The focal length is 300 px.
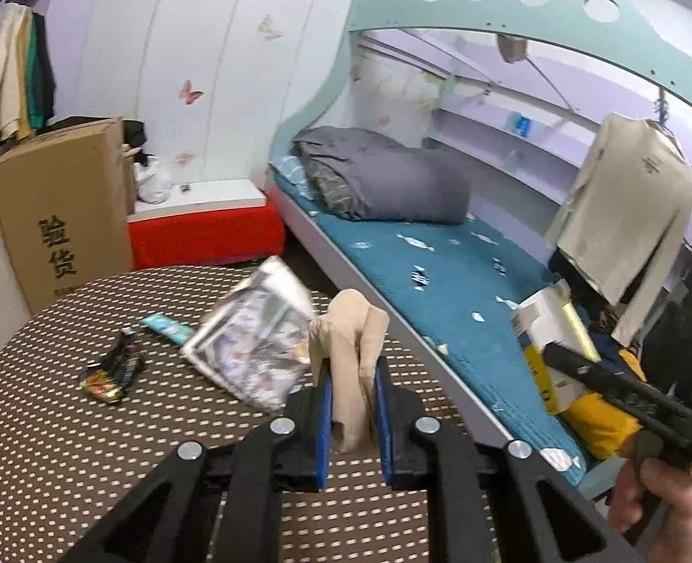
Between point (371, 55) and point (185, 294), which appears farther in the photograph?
point (371, 55)

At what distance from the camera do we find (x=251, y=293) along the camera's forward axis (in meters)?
0.301

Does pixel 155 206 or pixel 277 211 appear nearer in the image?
pixel 155 206

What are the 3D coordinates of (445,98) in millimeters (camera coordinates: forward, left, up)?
(1833, -720, 1345)

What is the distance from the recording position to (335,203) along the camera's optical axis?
123.7 cm

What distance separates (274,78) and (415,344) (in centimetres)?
145.4

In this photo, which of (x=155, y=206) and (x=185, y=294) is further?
(x=155, y=206)

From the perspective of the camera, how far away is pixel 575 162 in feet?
3.874

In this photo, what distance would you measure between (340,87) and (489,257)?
125.9cm

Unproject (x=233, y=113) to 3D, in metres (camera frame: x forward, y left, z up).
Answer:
(1.321, 0.587, 0.875)

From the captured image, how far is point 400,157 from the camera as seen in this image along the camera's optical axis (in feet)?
4.591

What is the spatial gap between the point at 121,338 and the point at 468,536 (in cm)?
31.5

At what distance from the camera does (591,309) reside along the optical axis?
113.1 cm

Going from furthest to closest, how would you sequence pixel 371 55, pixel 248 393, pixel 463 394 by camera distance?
pixel 371 55
pixel 463 394
pixel 248 393

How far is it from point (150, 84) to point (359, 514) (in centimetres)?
166.4

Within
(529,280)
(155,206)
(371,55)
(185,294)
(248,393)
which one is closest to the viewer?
(248,393)

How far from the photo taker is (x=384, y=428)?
76 mm

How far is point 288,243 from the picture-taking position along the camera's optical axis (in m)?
1.741

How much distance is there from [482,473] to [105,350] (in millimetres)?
341

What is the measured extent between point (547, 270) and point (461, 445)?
70.49 inches

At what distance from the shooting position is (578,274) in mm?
1143

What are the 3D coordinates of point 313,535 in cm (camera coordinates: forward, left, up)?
(16.3, 2.5, -18.7)

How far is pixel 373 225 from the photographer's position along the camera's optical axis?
132.3cm
